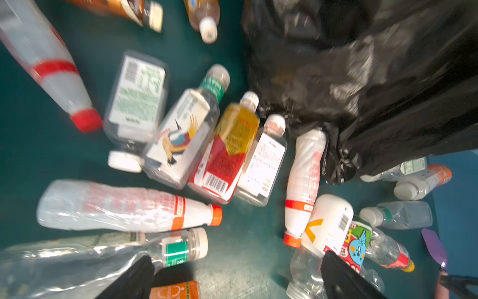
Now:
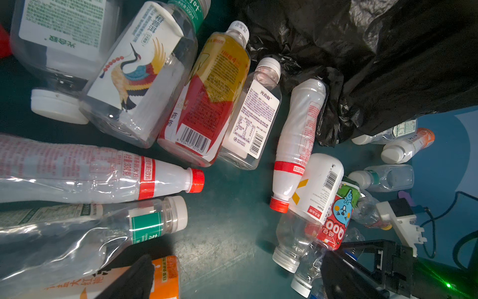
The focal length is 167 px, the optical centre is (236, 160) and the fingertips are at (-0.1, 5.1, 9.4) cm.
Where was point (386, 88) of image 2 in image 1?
[376, 138]
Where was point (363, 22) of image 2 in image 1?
[341, 97]
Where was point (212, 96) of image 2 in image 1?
[230, 150]
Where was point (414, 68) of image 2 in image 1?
[395, 124]
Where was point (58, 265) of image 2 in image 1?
[115, 278]
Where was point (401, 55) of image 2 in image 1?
[380, 116]
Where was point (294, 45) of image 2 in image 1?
[293, 108]
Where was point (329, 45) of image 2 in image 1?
[320, 110]
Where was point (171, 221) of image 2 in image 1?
[194, 249]
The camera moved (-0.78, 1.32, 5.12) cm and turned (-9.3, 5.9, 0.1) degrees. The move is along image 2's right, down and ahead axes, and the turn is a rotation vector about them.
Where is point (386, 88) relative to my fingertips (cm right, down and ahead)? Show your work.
Match in image 1: (376, 138)
Lens distortion: small
Corrected for the turn = (376, 138) rotated by (9.3, -5.9, -0.1) degrees = (353, 112)
Shift in x = 353 - 386 = -33 px
Pixels from centre = 353 - 236 = 117 px
Depth = (focal length * move right - pixels from centre * move ahead) / shift = (167 * (-0.78) - 117 * 5.12) / (-33) = (-130.26 - 599.04) / (-33) = -729.3 / (-33) = 22.1 cm
Right of the camera ~ 19.9 cm
Down from the camera ~ -9.0 cm
From the fingertips = (right, down, depth) - fingertips = (19.9, -9.0, 22.1) - (-0.1, 5.1, 9.4) = (20.0, -14.1, 12.7) cm
Would the fingertips close on that exact spot? no
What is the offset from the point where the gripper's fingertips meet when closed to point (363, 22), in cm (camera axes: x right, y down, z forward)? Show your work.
Match in image 1: (341, 97)
Lens distortion: small
Corrected for the turn = (341, 97) rotated by (9.3, -5.9, -0.1) degrees = (325, 68)
Shift in y = 68 - 22 = 46 px
Pixels from centre = 68 - 160 = -92 px
Depth = (focal length * move down - pixels from centre * move ahead) / shift = (167 * 1.32 - (-92) * 5.12) / 46 = (220.44 - (-471.04)) / 46 = 691.48 / 46 = 15.0 cm
Right of the camera ~ 11.4 cm
Down from the camera ~ -11.6 cm
From the fingertips = (right, down, depth) - fingertips = (11.4, -11.6, 15.0) - (-0.1, 5.1, 9.4) = (11.5, -16.7, 5.6) cm
Would the fingertips close on that exact spot? no
